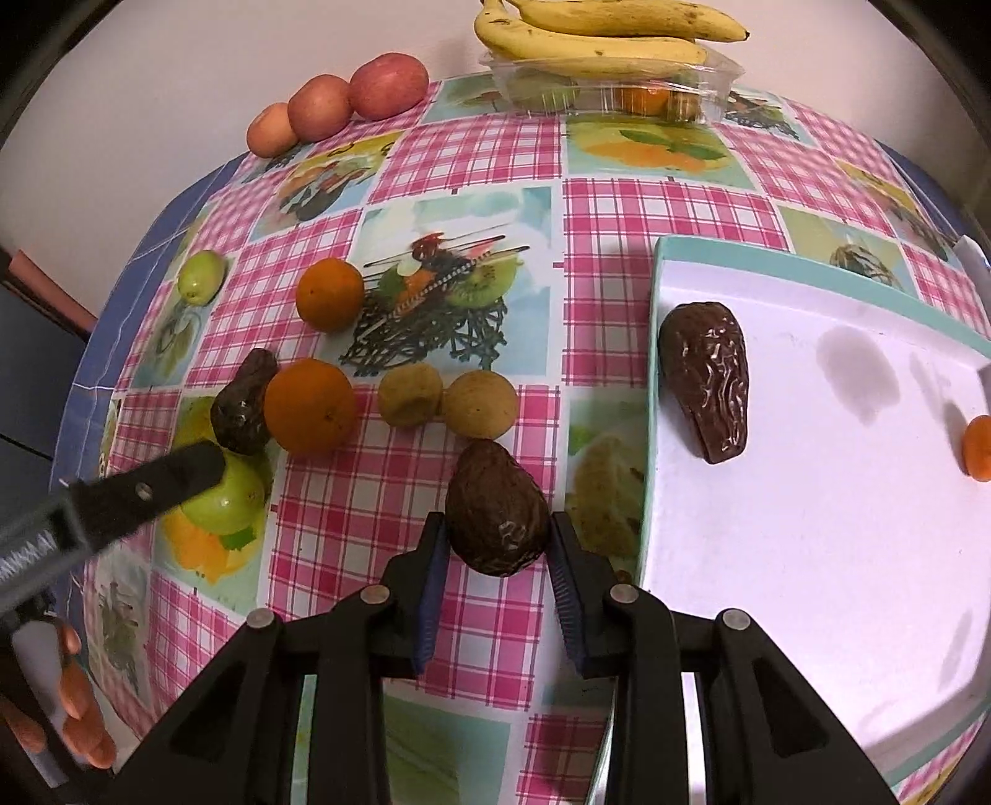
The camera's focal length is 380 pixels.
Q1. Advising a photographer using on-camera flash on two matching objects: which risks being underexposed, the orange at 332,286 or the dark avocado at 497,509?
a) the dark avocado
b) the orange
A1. b)

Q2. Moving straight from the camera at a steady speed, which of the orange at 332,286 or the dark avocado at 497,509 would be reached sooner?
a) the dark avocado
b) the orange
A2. a)

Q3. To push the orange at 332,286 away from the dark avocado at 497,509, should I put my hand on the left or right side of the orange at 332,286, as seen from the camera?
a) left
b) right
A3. b)

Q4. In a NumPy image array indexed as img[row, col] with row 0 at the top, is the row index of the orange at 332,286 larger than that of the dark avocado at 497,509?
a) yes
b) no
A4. b)

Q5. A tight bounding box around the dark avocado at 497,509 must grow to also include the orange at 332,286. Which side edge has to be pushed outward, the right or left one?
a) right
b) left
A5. b)

